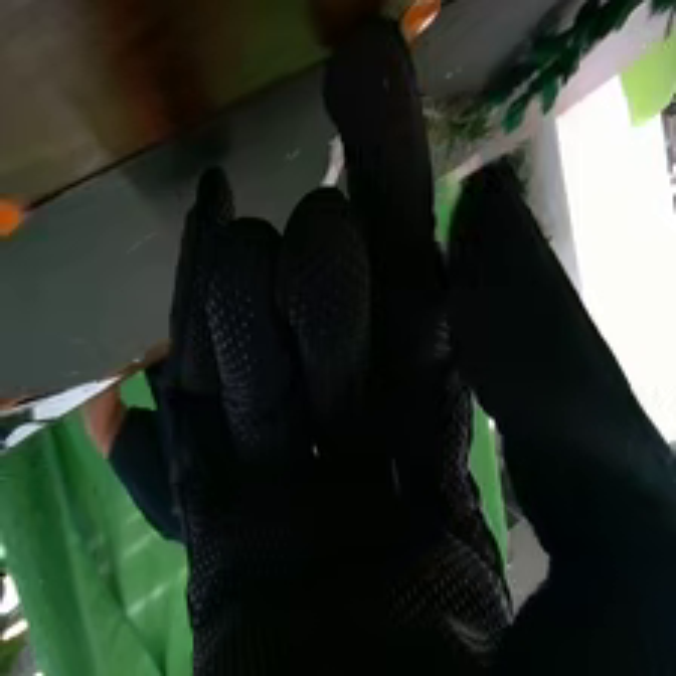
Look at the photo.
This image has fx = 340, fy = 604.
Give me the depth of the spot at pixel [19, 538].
Around 116.0cm.
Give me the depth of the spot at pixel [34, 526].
Around 118.0cm.
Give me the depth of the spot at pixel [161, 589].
Around 127.9cm.
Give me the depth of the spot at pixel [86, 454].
Around 123.5cm.
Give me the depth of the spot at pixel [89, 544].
Around 123.3cm.
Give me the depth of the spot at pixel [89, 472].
Around 123.6cm.
